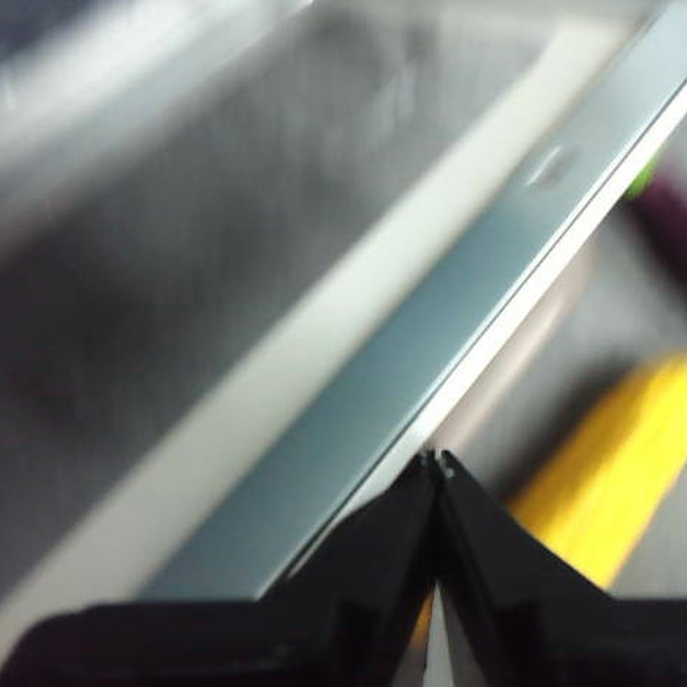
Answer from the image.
Wrist-cam up/down from the tool axis toward the yellow corn cob near <591, 502> = down
viewer distance to the yellow corn cob near <591, 502> = 240 mm
the yellow corn cob near <591, 502> lateral offset from jaws = 56 mm to the right
